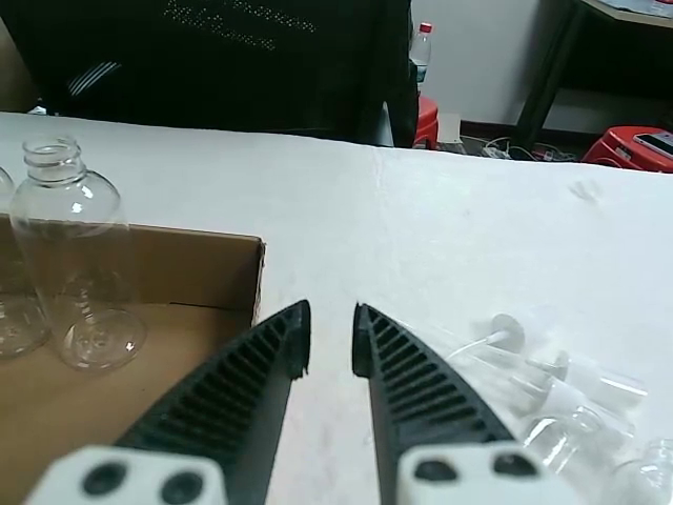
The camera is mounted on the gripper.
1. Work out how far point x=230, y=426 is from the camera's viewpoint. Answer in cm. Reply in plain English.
The distance between the lens and point x=230, y=426 is 9.2 centimeters.
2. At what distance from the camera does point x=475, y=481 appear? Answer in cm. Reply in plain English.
Seen from the camera, point x=475, y=481 lies at a depth of 7.3 centimeters.
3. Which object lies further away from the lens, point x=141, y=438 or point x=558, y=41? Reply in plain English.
Given point x=141, y=438 and point x=558, y=41, the farther one from the lens is point x=558, y=41.
